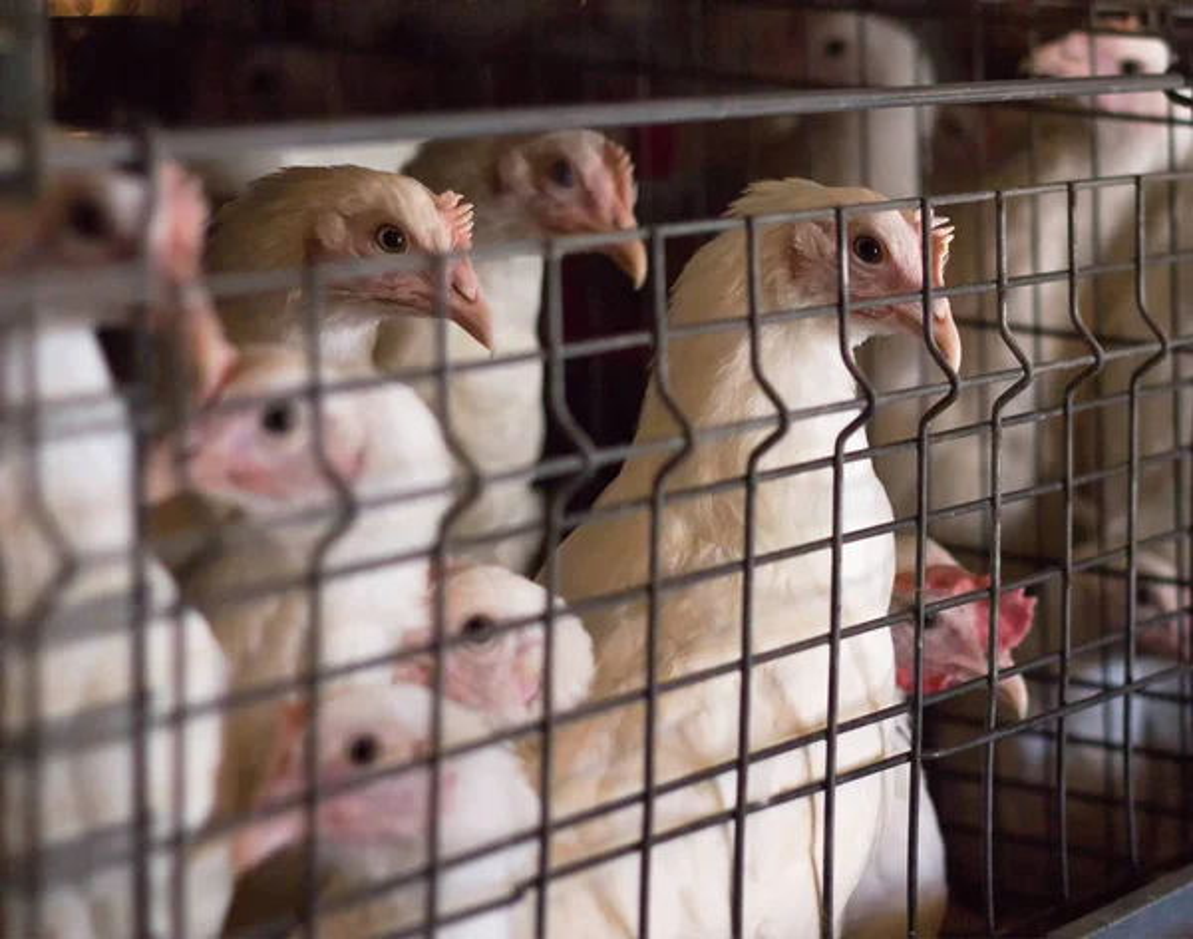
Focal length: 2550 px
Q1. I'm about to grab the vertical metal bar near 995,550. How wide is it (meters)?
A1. 0.003 meters

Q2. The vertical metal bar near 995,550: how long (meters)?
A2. 0.250 meters

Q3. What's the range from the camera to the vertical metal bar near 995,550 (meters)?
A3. 0.886 meters

